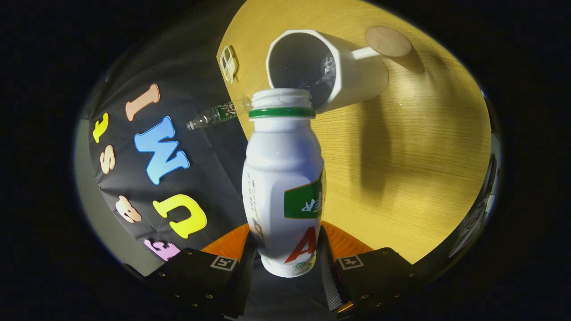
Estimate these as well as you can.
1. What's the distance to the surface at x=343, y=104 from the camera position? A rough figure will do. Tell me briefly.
Around 11 cm.
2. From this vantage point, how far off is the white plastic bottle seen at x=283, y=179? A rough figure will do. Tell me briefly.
Approximately 8 cm.
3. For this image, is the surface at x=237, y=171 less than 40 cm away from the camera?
no
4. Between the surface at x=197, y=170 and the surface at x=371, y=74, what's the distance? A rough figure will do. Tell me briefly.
The distance is about 82 cm.
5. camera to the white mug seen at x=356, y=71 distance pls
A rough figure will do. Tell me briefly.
About 8 cm from the camera.
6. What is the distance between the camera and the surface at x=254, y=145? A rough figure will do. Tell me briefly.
That's 8 cm.
